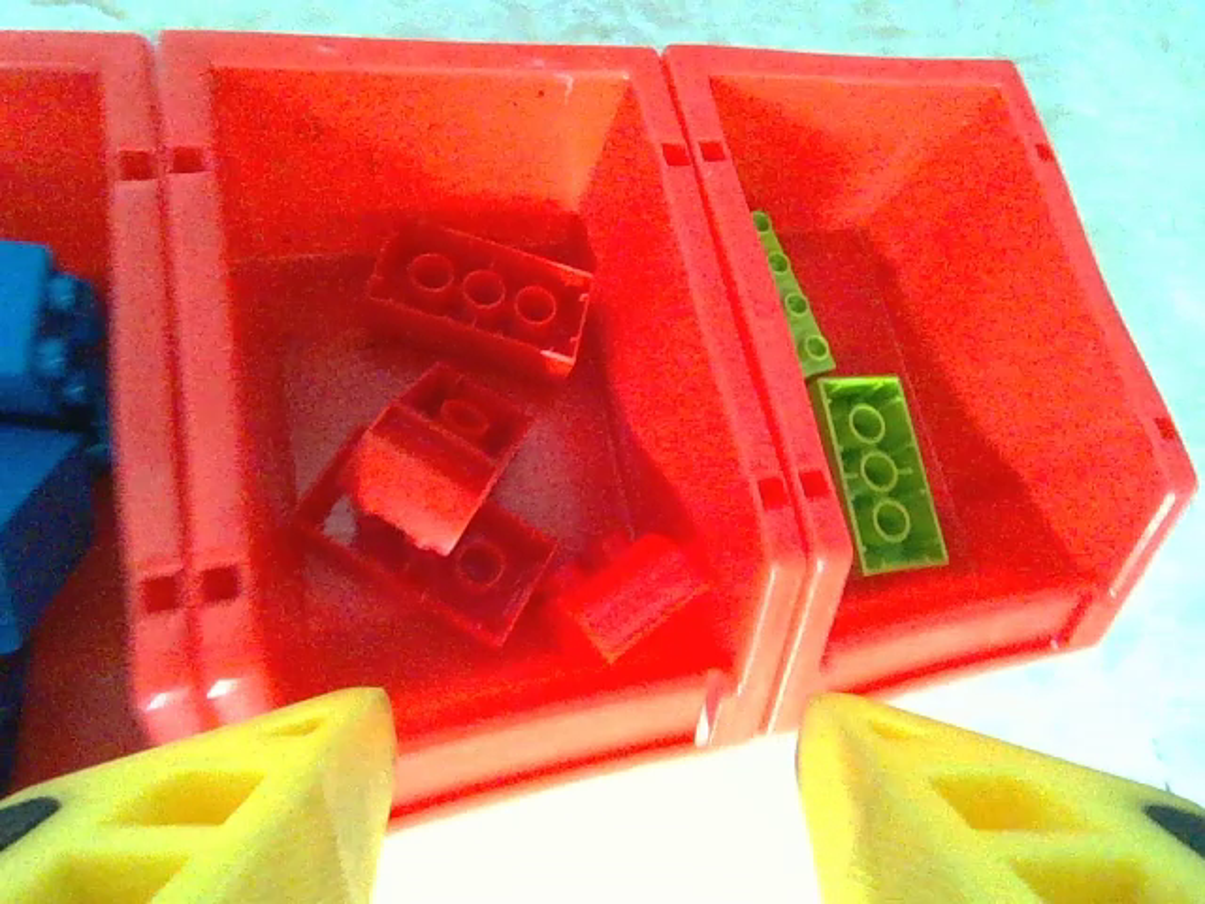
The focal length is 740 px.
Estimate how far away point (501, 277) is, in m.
0.227
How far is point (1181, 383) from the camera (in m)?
0.316
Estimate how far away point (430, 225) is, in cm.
22.1
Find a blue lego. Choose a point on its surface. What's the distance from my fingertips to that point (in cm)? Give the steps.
Where the fingertips would meet: at (596, 728), depth ≈ 9.4 cm
Blue lego: at (51, 328), depth ≈ 16.4 cm
Ahead = object depth - fingertip depth = 16.4 - 9.4 = 7.0 cm
Right of the fingertips ≈ -12.2 cm
Down from the fingertips ≈ -6.3 cm
Straight-line distance = sqrt(ahead^2 + right^2 + down^2) = sqrt(7.0^2 + (-12.2)^2 + (-6.3)^2) = 15.4 cm
